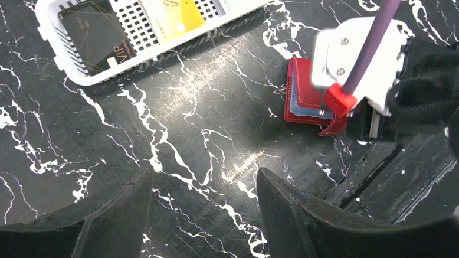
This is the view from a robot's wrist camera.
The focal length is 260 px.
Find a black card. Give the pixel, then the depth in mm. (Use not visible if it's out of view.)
(95,33), 287mm

